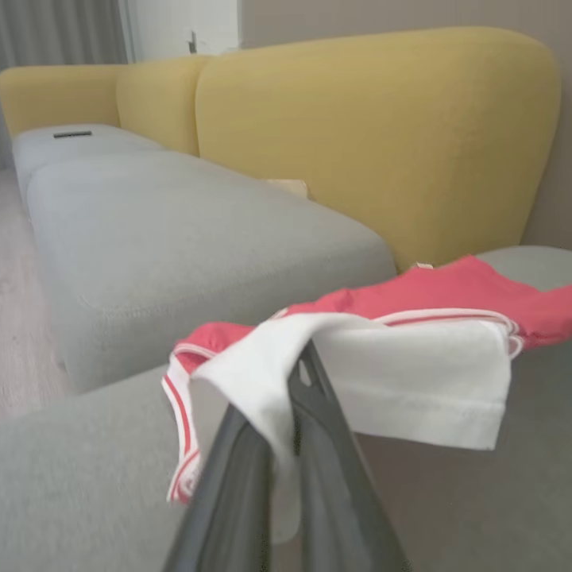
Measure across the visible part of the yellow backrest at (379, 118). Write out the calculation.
Actual size ≈ 44.1 cm
Endpoints: (371, 36), (393, 252)
Size in the image = √((393 - 371)² + (252 - 36)²) = 217 px
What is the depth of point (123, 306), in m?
0.50
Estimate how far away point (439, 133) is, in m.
0.64
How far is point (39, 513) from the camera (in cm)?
21.8
